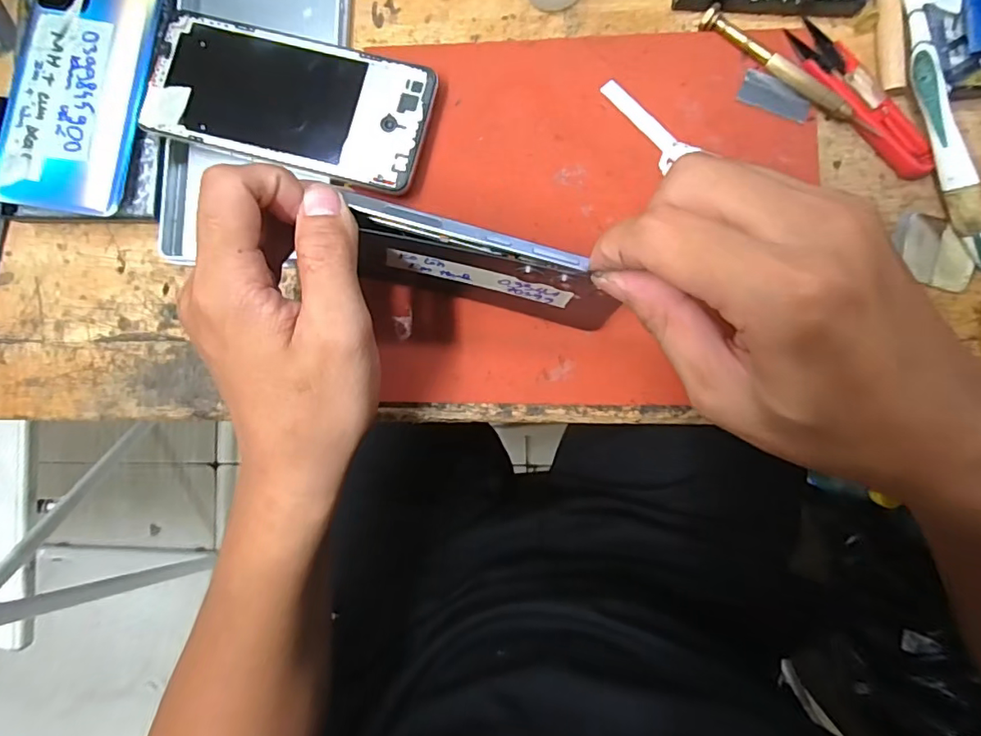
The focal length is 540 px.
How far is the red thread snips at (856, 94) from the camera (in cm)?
28.2
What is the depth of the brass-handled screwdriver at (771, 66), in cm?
28.4
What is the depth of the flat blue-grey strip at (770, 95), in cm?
28.9
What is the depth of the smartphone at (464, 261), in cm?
25.9
